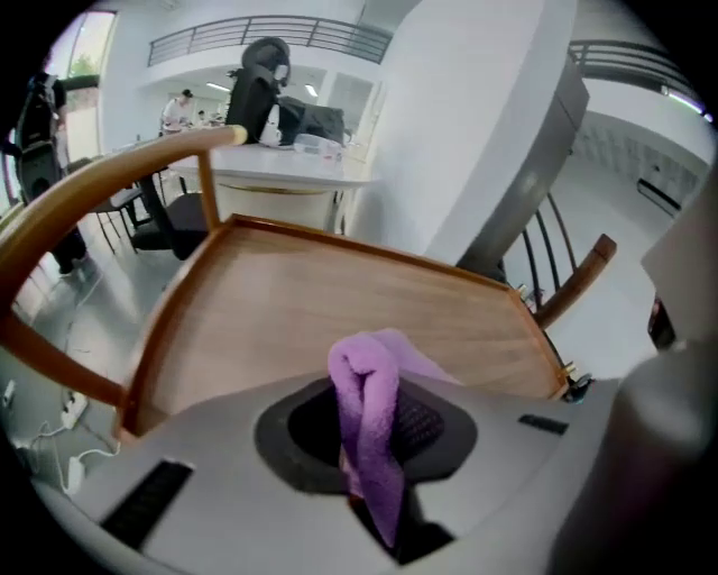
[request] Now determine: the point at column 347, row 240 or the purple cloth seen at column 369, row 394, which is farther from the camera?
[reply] The point at column 347, row 240.
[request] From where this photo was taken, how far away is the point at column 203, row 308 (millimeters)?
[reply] Approx. 120 millimeters.
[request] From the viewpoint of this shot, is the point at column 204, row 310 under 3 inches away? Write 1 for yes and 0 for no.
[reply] 0
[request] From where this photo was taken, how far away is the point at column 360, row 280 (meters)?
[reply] Approx. 0.209 meters.
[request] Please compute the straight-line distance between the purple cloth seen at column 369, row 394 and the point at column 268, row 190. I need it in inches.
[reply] Approx. 11.9 inches.
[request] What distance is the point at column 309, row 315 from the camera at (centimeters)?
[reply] Approx. 15.5 centimeters.
